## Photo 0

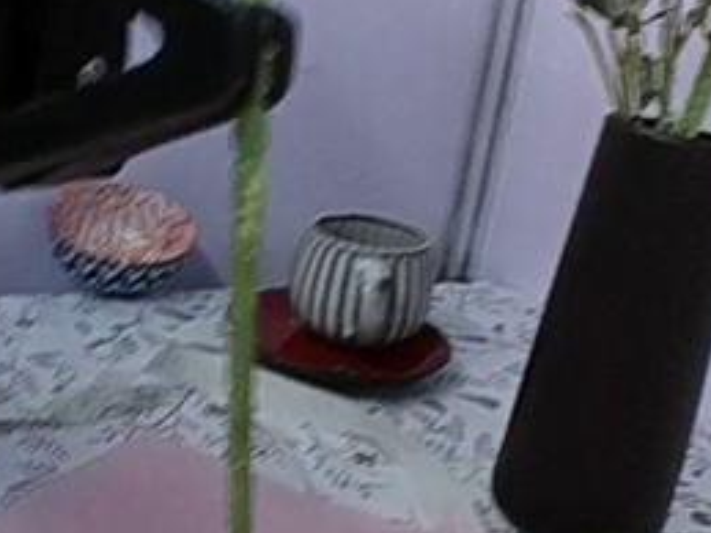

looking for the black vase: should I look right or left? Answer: right
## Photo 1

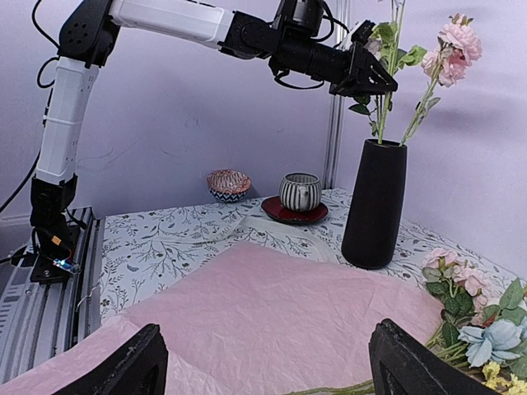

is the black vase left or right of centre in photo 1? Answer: right
